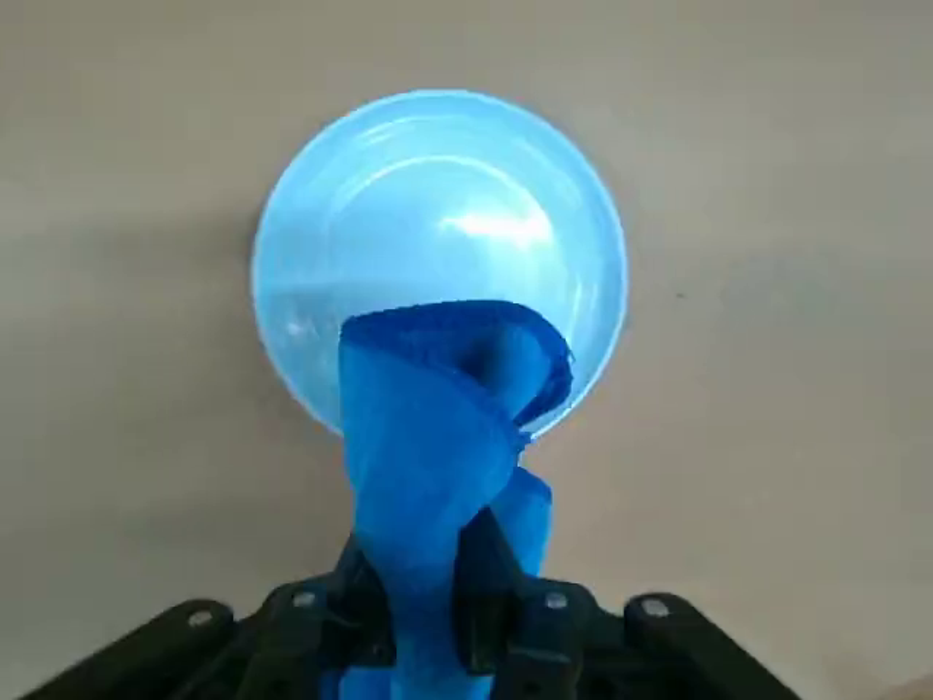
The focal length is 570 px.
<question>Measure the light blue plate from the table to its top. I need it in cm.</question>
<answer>2.2 cm</answer>
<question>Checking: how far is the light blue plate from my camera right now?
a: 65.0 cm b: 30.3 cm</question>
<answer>b</answer>
